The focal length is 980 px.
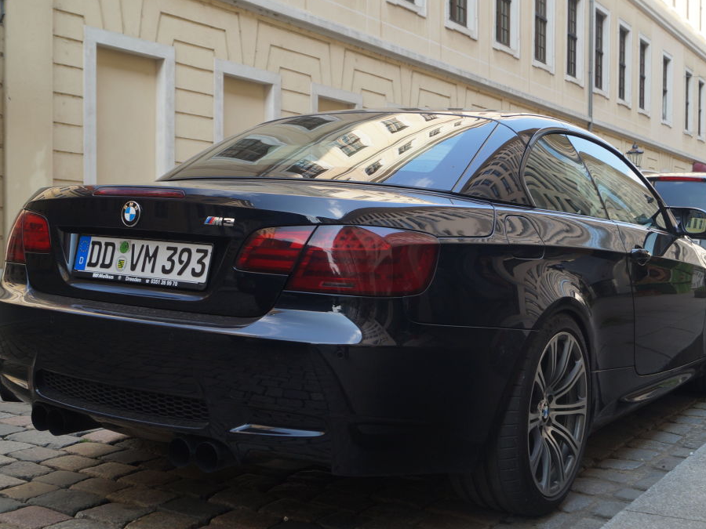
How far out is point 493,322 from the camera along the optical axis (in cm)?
313

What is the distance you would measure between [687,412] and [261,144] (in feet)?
10.3

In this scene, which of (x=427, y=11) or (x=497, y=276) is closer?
(x=497, y=276)

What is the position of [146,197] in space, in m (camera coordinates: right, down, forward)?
(-0.65, -0.21, 3.16)

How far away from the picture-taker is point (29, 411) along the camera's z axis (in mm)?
5295

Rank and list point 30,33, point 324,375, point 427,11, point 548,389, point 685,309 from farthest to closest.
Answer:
point 427,11, point 30,33, point 685,309, point 548,389, point 324,375

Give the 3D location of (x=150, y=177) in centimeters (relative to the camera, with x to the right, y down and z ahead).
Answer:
(-275, -118, 1355)

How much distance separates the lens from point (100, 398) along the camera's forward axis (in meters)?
3.20

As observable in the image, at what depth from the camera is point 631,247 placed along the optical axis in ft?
14.2

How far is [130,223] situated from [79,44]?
32.3 ft

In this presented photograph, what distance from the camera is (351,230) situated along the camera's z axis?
2877 millimetres

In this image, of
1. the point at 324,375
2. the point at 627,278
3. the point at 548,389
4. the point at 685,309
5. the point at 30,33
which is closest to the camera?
the point at 324,375

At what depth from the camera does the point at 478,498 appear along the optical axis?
3375 millimetres

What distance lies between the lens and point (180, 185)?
10.7ft

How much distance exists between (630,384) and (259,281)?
2099 millimetres

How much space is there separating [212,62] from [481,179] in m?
11.3

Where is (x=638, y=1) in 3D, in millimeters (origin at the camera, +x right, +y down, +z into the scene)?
(9398, -8662, 32252)

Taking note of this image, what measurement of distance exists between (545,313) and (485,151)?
0.66m

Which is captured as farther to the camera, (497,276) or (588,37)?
(588,37)

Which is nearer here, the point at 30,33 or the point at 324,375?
the point at 324,375

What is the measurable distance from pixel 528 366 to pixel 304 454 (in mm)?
858

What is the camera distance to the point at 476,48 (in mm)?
21553

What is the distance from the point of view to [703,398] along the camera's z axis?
6.12m
